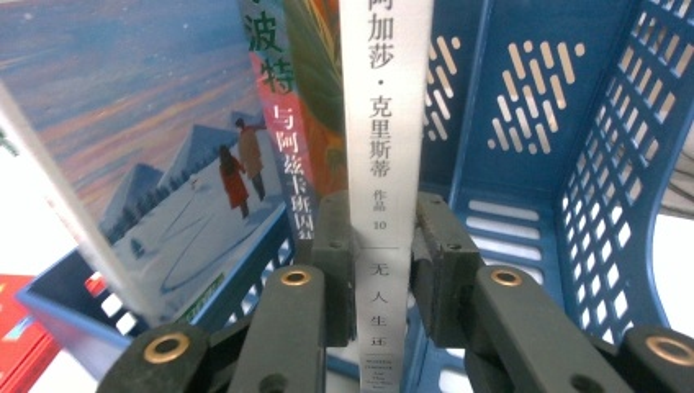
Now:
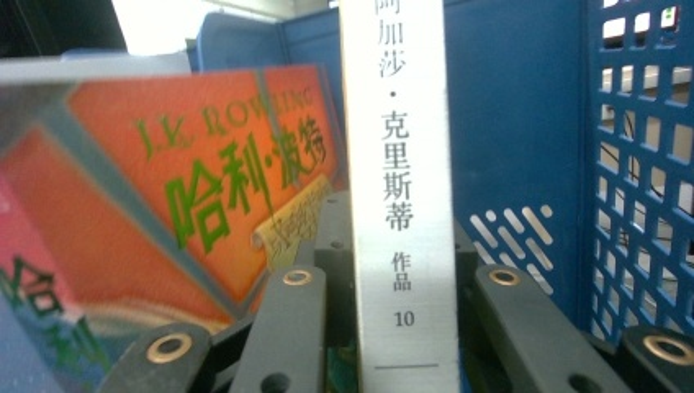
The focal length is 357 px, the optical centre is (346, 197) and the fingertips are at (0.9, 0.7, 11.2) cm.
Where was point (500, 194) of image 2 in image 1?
[543, 24]
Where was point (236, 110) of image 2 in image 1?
out of view
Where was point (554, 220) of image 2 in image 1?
[583, 60]
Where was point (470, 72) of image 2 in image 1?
out of view
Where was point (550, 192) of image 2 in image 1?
[590, 30]
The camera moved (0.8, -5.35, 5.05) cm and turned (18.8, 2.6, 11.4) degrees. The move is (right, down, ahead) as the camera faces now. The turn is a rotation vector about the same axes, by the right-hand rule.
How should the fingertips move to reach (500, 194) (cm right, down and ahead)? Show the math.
Match in image 1: (543, 24)
Lens distortion: small
With the camera's turn undone = (543, 24) rotated by (-18.8, -2.6, -11.4) degrees = (481, 126)
Parallax in y = 126 - 194 = -68 px
Pixels from centre = 126 - 197 = -71 px
Depth = (focal length * move down - pixels from centre * move ahead) / parallax = (357 * (-5.35) - (-71) * 5.05) / (-68) = (-1909.95 - (-358.55)) / (-68) = -1551.4 / (-68) = 22.8 cm
Right of the camera = (x - centre x) * depth / focal length = (500 - 346) * 22.8 / 357 = 9.8 cm
Down from the camera = (y - centre y) * depth / focal length = (194 - 197) * 22.8 / 357 = -0.2 cm
Offset = (right, down, depth) - fingertips = (9.8, -0.2, 22.8) - (0.9, 0.7, 11.2) = (8.9, -0.9, 11.6) cm
Between the fingers? no
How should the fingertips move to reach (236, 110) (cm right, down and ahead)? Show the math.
Match in image 1: out of view, so can't triangulate
Depth ~ 12.2 cm
Right of the camera = (x - centre x) * depth / focal length = (236 - 346) * 12.2 / 357 = -3.8 cm
Down from the camera = (y - centre y) * depth / focal length = (110 - 197) * 12.2 / 357 = -3.0 cm
Offset = (right, down, depth) - fingertips = (-3.8, -3.0, 12.2) - (0.9, 0.7, 11.2) = (-4.7, -3.7, 1.0) cm
Between the fingers? no
